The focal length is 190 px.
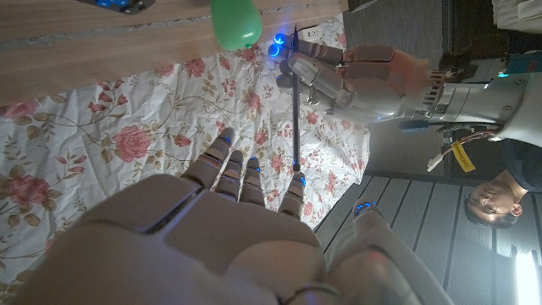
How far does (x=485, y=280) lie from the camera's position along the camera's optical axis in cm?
123.1

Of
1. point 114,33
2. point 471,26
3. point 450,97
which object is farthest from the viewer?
point 471,26

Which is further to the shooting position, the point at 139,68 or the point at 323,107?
the point at 139,68

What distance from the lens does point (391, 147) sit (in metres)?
2.147

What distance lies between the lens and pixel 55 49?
0.244m

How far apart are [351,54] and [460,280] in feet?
5.744

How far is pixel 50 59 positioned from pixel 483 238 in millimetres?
2336

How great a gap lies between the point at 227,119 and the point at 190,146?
0.472 ft

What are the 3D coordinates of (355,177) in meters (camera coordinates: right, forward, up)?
(0.506, 1.184, -0.105)

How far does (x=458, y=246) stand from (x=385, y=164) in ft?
3.366

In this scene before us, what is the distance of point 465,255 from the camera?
4.518ft

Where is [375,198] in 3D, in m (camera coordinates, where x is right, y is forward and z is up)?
(1.115, 2.085, -0.401)

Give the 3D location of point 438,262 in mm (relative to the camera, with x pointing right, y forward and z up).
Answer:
(1206, 1395, -700)

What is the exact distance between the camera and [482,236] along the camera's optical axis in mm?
1452

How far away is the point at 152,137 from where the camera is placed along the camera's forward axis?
0.514 metres

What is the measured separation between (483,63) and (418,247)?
1.769 m

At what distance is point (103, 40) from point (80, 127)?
0.261 metres

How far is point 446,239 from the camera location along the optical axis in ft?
4.960

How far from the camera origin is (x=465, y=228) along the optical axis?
1.537 meters

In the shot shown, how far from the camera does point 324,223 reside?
2.018m

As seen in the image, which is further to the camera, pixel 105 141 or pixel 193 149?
pixel 193 149

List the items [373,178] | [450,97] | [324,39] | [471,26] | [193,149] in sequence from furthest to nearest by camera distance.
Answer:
[373,178], [471,26], [324,39], [193,149], [450,97]

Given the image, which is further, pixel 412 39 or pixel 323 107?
pixel 412 39
